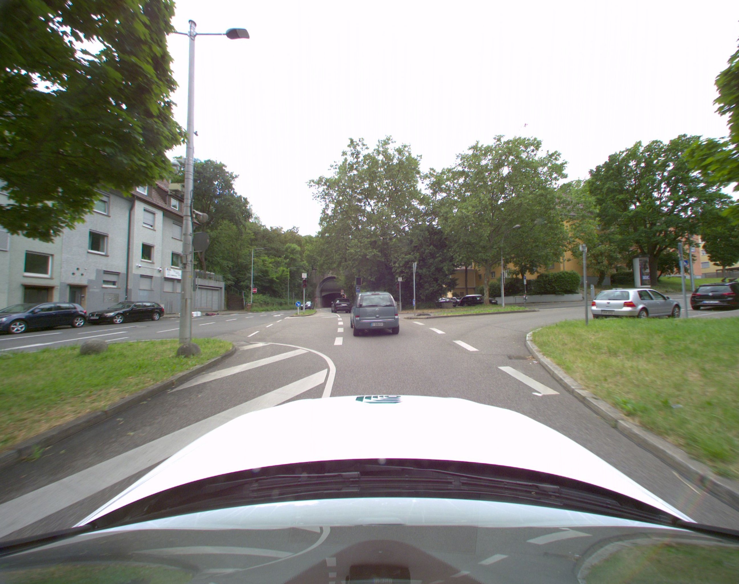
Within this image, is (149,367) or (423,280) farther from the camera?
(423,280)

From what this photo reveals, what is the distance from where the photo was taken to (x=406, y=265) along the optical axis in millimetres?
30355

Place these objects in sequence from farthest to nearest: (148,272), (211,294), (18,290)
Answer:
1. (211,294)
2. (148,272)
3. (18,290)

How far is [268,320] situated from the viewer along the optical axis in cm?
1791

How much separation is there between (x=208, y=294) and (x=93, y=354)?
30.1m

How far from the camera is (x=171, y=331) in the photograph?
12.5 meters

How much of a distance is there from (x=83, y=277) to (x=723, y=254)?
285ft

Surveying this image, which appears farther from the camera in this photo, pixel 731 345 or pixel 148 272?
pixel 148 272

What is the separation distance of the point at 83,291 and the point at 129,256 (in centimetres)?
432

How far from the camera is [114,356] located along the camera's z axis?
6.42 m

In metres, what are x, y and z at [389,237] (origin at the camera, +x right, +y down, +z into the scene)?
(1.77, -6.05, 32.11)

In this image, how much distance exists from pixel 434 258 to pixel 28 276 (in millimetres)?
28836

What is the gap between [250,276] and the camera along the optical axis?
4127 cm

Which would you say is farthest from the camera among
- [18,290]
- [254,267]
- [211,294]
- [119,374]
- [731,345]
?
[254,267]

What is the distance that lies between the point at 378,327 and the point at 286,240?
2346 inches

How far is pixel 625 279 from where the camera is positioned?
37860mm

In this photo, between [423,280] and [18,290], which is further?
[423,280]

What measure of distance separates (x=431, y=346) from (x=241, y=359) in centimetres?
489

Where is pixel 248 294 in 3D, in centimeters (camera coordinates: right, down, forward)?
(-1942, 63, 4249)

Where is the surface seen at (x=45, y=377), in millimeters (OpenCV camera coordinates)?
(-5643, 1479, 4734)

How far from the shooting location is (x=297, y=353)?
287 inches

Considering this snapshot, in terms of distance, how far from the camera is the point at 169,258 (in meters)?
27.1

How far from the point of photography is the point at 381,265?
34.6m
